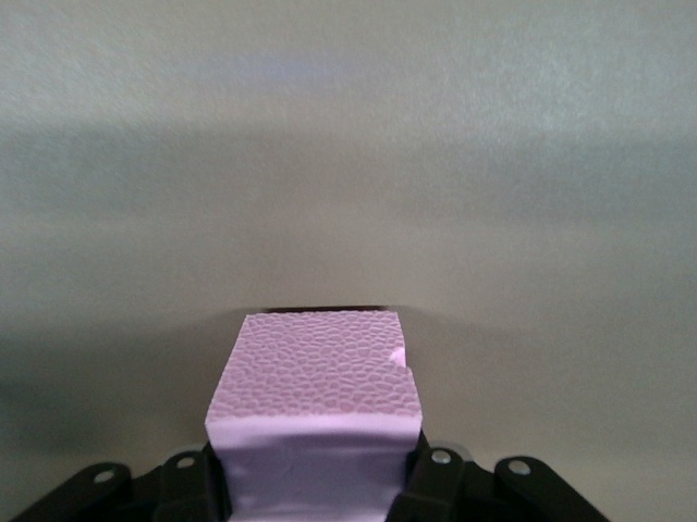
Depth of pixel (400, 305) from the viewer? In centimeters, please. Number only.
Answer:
17.5
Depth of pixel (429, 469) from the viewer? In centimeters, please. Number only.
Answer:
10.8
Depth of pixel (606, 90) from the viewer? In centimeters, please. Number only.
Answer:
15.2
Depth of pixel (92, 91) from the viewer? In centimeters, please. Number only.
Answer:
14.9
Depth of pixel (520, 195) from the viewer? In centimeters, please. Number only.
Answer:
16.3
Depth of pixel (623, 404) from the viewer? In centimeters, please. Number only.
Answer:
19.2
